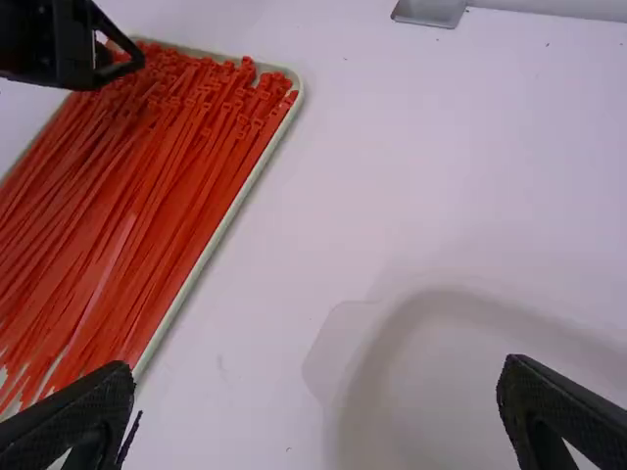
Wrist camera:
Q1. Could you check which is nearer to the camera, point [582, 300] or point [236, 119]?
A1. point [582, 300]

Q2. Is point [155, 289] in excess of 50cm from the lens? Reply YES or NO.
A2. NO

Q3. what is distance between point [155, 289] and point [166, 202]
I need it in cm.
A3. Roughly 7.8cm in a straight line.

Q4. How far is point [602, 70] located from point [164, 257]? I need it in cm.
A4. Just about 37.7cm.

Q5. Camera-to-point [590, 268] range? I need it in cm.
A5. About 24.5cm.

